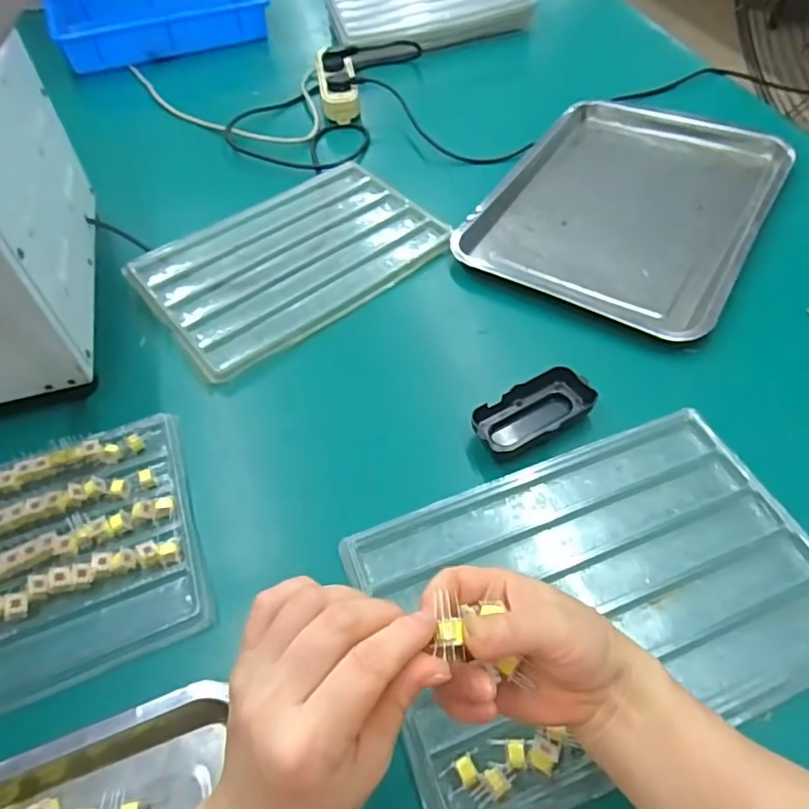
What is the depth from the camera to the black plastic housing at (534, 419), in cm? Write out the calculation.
Edges: (481, 440), (586, 381)
True size across the view ≈ 10.7 cm
Apparent size = √((586 - 481)² + (440 - 381)²) = 120 px
Focal length ≈ 570 px
Depth = focal length × true size / apparent size = 570 × 10.7 / 120 = 50.8 cm
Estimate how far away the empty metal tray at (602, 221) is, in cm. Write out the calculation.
Edges: (459, 225), (718, 322)
True size across the view ≈ 32.8 cm
Apparent size = √((718 - 459)² + (322 - 225)²) = 277 px
Depth = focal length × true size / apparent size = 570 × 32.8 / 277 = 67.5 cm
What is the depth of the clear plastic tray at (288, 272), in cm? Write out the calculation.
Edges: (168, 328), (407, 199)
True size across the view ≈ 31.8 cm
Apparent size = √((407 - 168)² + (328 - 199)²) = 272 px
Depth = focal length × true size / apparent size = 570 × 31.8 / 272 = 66.6 cm
